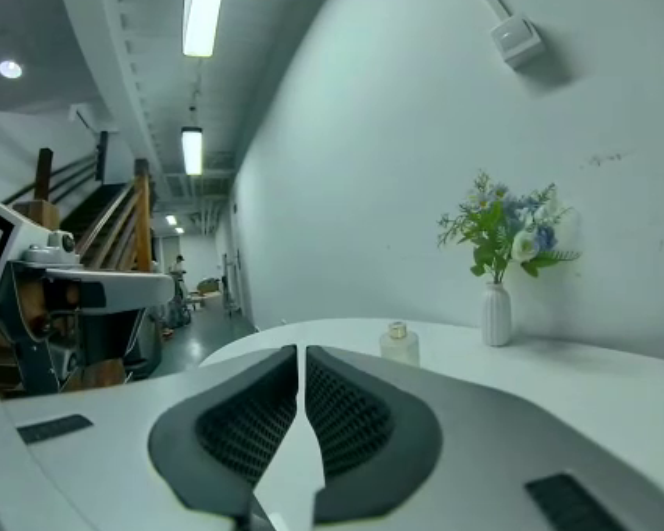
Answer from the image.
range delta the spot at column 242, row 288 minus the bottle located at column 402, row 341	120.9 in.
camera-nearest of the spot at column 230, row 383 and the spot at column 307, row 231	The spot at column 230, row 383.
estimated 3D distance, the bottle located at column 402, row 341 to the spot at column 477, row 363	6.5 in.
